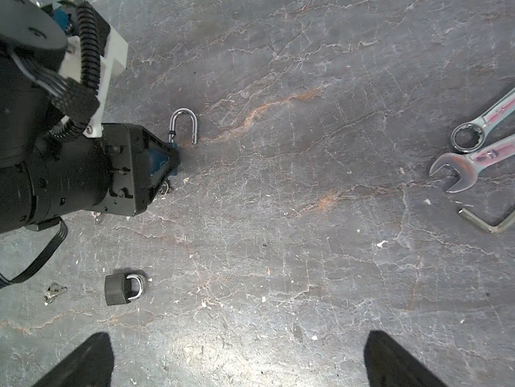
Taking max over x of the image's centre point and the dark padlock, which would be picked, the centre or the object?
the centre

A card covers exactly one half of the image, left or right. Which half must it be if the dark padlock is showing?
right

